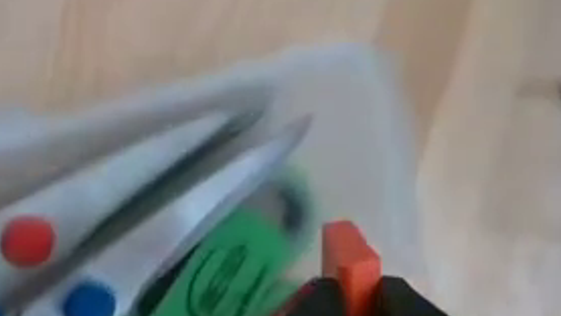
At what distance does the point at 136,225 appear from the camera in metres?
0.141

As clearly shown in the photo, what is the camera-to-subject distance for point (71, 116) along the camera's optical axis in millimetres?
147

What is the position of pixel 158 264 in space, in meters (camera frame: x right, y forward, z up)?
(-0.027, 0.144, -0.023)

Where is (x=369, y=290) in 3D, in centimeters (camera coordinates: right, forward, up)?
(1.4, 10.0, -2.0)

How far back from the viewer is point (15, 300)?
124mm

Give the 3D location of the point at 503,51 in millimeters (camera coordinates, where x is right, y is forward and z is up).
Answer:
(99, 292, 47)

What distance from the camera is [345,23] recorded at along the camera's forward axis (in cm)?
21.4

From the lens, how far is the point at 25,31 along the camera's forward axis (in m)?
0.140

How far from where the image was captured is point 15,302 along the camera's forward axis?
0.124 m

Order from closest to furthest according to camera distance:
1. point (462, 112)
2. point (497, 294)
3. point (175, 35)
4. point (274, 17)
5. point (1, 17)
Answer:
point (1, 17), point (175, 35), point (274, 17), point (462, 112), point (497, 294)

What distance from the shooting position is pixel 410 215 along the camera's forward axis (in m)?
0.247

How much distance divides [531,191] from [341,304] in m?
0.255

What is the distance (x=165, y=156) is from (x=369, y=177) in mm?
99

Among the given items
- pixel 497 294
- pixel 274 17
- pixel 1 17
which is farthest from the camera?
pixel 497 294

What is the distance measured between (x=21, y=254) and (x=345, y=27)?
12.9 centimetres

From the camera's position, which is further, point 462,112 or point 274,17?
point 462,112

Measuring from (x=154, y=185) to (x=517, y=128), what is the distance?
213mm

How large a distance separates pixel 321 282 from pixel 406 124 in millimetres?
147

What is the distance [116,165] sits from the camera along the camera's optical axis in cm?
14.0

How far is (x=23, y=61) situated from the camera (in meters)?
0.140

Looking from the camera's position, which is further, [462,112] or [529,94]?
[529,94]

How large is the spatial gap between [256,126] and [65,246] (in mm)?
58

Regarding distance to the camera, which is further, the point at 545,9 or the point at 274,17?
the point at 545,9
